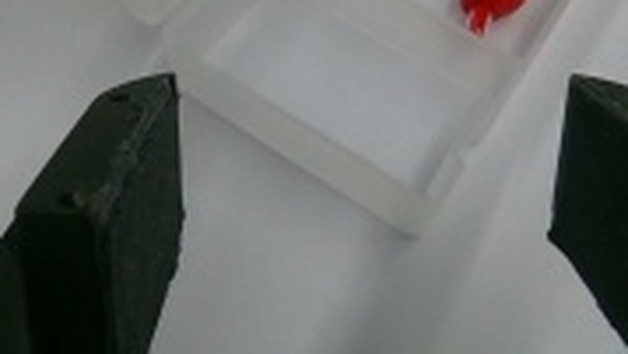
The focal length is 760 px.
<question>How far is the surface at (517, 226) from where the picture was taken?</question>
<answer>17.4 centimetres, roughly.</answer>
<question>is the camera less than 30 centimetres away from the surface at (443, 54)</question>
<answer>Yes</answer>
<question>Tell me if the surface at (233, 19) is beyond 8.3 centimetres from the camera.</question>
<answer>Yes</answer>
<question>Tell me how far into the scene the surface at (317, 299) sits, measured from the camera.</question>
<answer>About 16.5 centimetres.</answer>
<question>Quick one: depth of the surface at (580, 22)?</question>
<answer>It's roughly 20.0 centimetres from the lens.</answer>
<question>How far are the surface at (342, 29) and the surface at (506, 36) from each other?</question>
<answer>4.3 centimetres or so.</answer>
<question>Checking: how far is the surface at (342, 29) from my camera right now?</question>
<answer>The depth is 19.4 centimetres.</answer>
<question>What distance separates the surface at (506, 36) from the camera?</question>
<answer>Depth: 19.7 centimetres.</answer>
